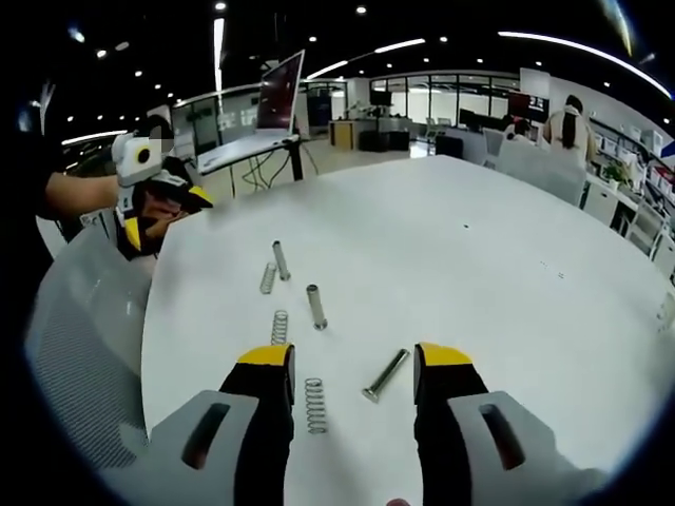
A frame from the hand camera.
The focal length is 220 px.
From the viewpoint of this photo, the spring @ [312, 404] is 16.1 centimetres away.
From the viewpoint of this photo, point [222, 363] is 19.1 centimetres away.
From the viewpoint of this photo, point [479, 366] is 17.3 centimetres away.
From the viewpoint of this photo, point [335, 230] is 40.7 centimetres away.
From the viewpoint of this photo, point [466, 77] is 371.5 centimetres away.
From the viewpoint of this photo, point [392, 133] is 452.6 centimetres away.
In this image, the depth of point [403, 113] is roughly 510.3 centimetres.
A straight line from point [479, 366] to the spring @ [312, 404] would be 16.5 centimetres long.
